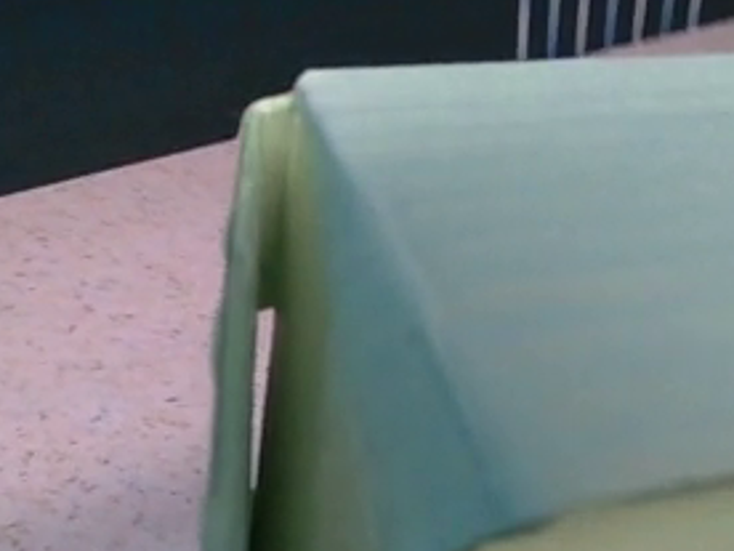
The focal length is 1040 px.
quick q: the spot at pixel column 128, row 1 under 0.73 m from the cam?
Yes
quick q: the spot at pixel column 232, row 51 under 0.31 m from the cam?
No
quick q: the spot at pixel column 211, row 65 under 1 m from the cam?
Yes
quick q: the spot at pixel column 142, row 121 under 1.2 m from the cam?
Yes
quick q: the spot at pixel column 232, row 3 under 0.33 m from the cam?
No
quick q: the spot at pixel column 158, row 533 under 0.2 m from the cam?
No
